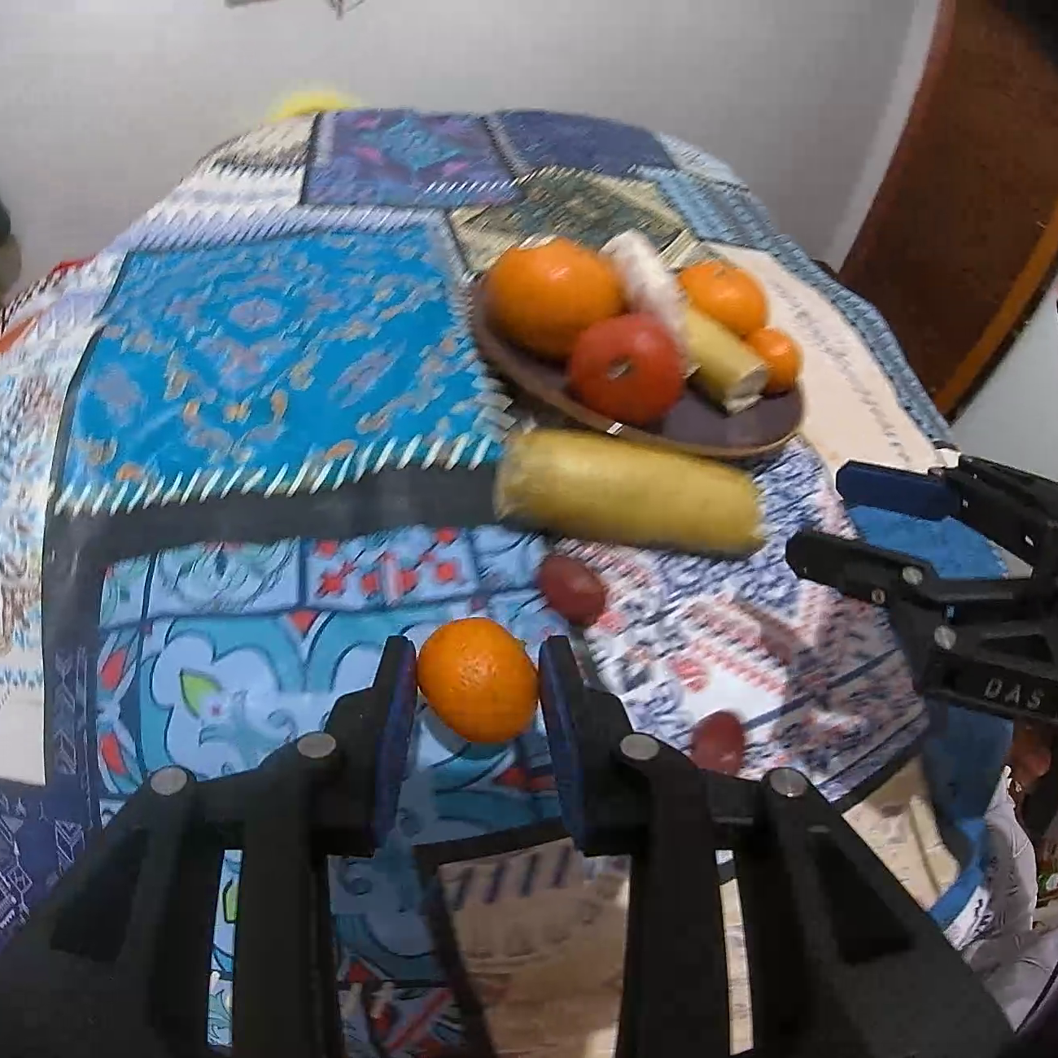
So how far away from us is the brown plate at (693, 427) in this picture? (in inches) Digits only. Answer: 8.8
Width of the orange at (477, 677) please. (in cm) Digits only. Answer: 3.3
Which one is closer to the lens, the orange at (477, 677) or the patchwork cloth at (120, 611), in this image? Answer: orange
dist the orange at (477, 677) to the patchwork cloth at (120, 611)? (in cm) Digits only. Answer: 14.9
